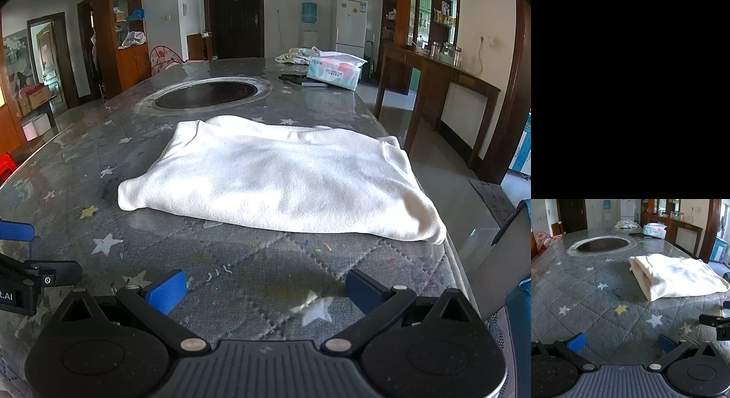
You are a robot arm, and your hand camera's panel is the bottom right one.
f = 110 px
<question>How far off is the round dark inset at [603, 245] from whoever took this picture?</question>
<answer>approximately 0.46 metres</answer>
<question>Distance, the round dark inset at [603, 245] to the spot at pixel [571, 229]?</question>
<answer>approximately 4.24 metres</answer>
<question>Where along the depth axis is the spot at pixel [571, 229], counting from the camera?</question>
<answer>approximately 3.29 metres</answer>
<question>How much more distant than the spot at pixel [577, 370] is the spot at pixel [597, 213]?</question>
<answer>approximately 3.12 metres</answer>
